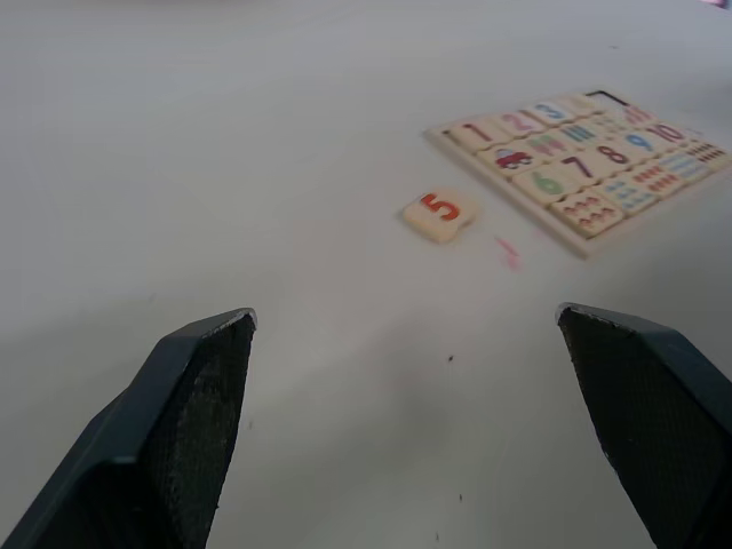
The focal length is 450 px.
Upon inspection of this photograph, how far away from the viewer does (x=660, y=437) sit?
0.224 ft

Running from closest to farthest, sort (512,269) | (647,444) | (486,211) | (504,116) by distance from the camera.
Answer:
(647,444), (512,269), (486,211), (504,116)

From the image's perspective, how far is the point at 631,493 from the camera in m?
0.076

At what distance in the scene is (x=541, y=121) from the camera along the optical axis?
308 mm

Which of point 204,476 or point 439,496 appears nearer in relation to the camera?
point 204,476

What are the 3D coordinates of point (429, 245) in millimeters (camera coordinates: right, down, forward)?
(30, -13, 214)

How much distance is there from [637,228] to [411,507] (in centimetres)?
20.2

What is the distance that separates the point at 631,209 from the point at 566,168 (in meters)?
0.044

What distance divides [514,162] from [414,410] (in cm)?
17.5

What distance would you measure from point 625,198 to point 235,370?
25.4cm

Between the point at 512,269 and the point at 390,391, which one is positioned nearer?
the point at 390,391

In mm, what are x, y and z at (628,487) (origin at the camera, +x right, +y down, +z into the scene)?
(45, 37, 77)

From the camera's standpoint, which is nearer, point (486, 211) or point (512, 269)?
point (512, 269)

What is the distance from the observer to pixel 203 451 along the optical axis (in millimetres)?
70

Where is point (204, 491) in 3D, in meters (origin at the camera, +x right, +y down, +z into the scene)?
(-0.025, 0.034, 0.070)

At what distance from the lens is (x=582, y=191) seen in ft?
0.855

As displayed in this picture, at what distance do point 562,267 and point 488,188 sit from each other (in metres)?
0.063

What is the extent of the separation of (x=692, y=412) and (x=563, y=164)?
9.53 inches

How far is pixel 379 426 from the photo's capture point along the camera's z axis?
0.485 ft

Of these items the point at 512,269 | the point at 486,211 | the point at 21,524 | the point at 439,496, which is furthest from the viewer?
the point at 486,211

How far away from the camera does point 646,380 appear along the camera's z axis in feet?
0.235

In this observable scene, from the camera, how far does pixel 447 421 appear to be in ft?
0.499

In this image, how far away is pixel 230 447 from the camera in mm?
84
